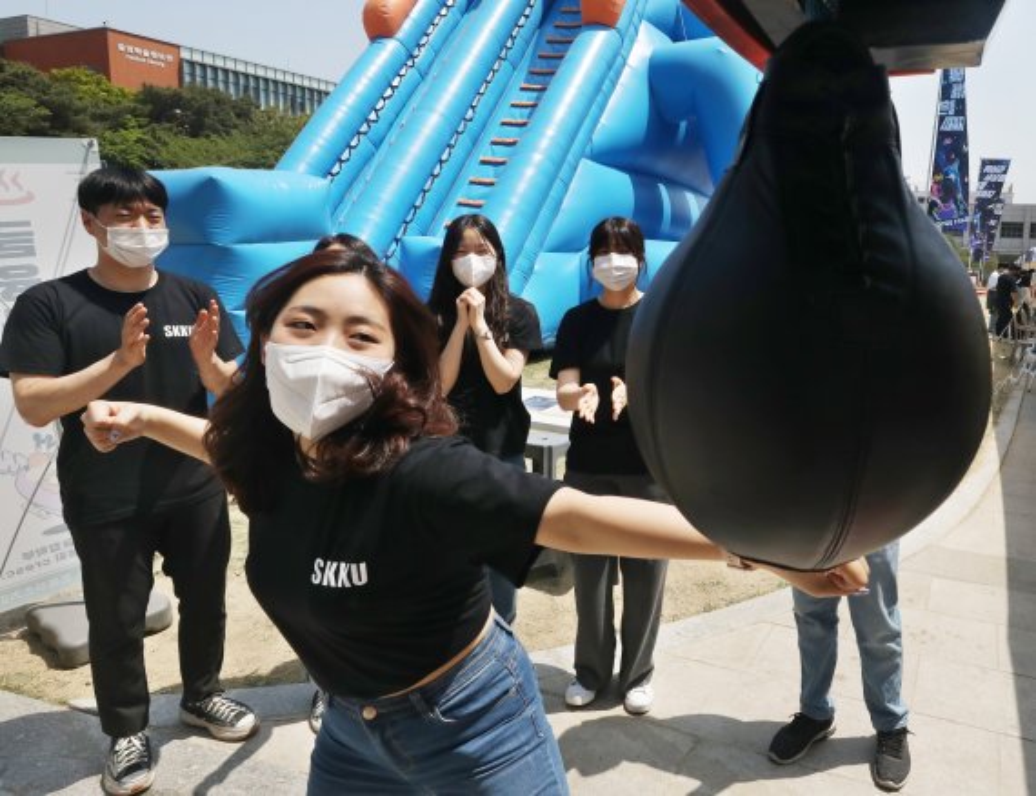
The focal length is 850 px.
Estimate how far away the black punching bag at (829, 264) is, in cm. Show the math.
Edge pixels: (809, 23), (809, 571)
Physical size ≈ 40.0 cm
Apparent size = 571 − 23 = 548 px
Distance from the camera = focal length × physical size ÷ apparent size = 850 × 40.0 ÷ 548 = 62.0 cm
